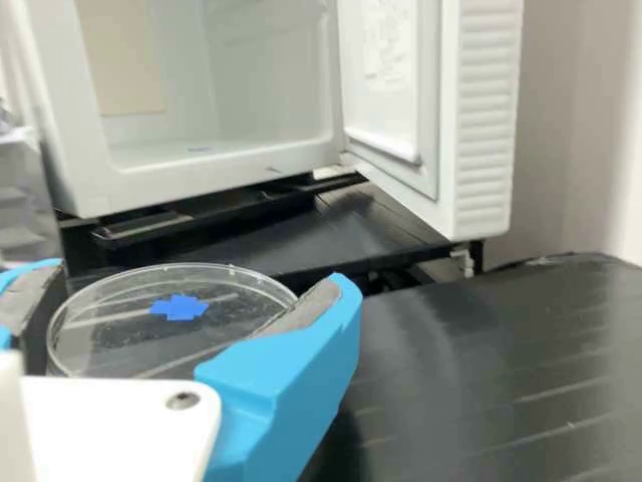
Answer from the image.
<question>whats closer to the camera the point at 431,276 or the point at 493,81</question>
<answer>The point at 493,81</answer>
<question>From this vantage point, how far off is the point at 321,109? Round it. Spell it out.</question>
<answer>Fifty-four centimetres</answer>
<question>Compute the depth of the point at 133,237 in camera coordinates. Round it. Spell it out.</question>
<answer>Thirty-six centimetres</answer>
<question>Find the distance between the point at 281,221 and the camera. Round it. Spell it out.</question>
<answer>Forty-five centimetres</answer>
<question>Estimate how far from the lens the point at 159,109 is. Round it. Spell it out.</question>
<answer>Sixty-six centimetres</answer>
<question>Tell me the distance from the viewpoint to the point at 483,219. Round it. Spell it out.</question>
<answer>Twenty-five centimetres</answer>
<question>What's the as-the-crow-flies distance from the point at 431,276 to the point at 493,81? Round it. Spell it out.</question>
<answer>Twenty centimetres</answer>
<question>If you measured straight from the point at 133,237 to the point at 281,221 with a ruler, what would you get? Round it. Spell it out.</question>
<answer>Fifteen centimetres</answer>
